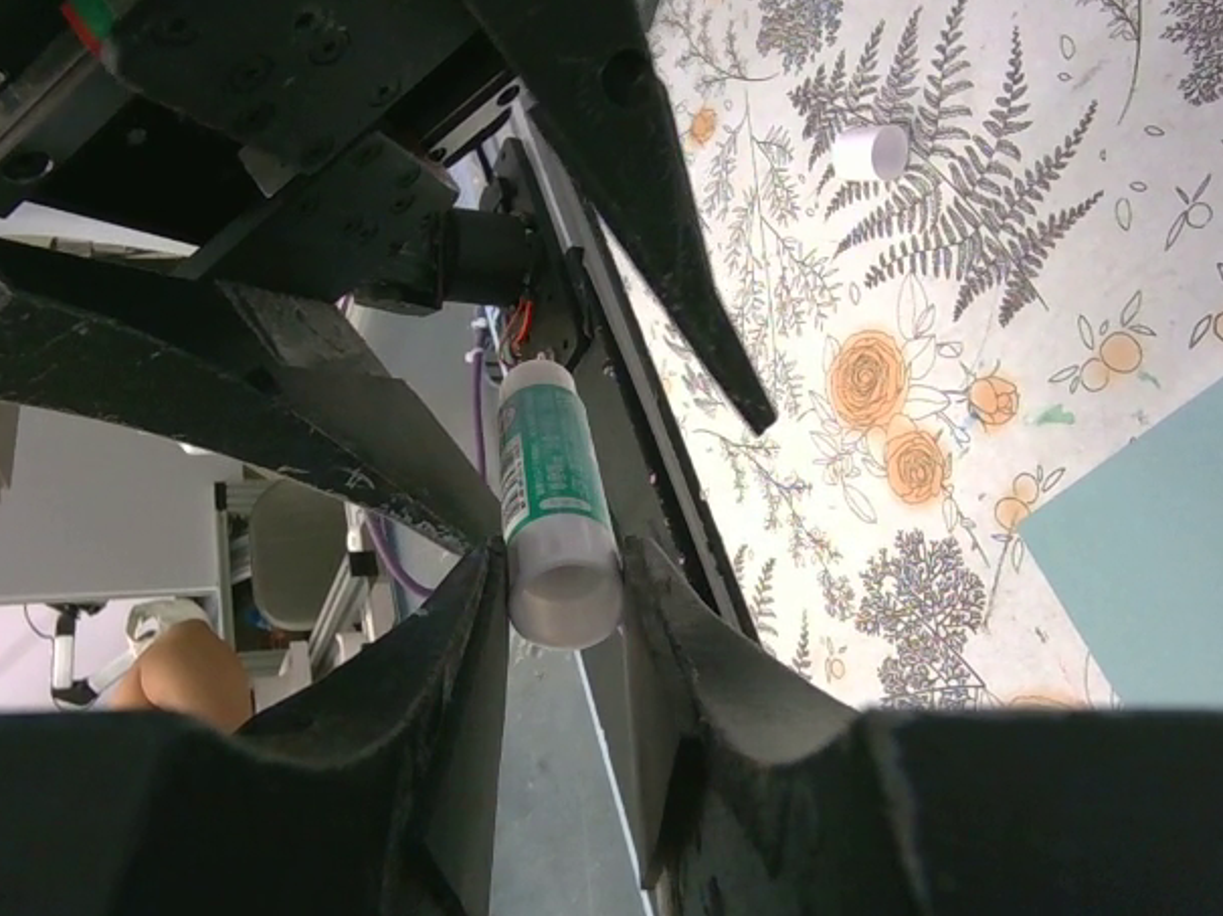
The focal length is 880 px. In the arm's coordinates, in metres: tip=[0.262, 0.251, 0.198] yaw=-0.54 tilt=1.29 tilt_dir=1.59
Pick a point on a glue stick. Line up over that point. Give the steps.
Glue stick: at (567, 583)
Spot straight below the gripper: (1183, 534)
Error right in the image ≈ 0.010 m, ignoring height (the point only appears left of the landing spot because of the viewpoint)
Error up in the image ≈ -0.005 m
Image right, in the arm's axes = (cos(yaw), sin(yaw)) = (cos(-0.54), sin(-0.54)) = (0.858, -0.514)
Image up, in the arm's axes = (-sin(yaw), cos(yaw)) = (0.514, 0.858)
Move = error right · image right + error up · image up = 0.010 · (0.858, -0.514) + (-0.005) · (0.514, 0.858) = (0.006, -0.009) m
Goal = tip + move = (0.262, 0.251) + (0.006, -0.009) = (0.268, 0.242) m
Distance to move = √(0.006² + (-0.009)²) = 0.011 m
Lined up before moving (within 0.02 m)? 0.011 < 0.02, so yes
